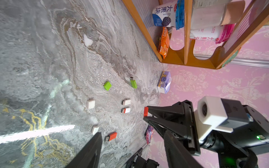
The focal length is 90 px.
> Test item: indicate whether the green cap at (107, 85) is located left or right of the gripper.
left
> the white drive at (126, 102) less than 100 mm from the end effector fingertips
nope
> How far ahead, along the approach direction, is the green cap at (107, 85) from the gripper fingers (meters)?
0.157
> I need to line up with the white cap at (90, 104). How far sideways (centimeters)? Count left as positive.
+9.8
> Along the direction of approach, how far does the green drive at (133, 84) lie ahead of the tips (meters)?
0.254
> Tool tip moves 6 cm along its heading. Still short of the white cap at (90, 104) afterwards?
yep
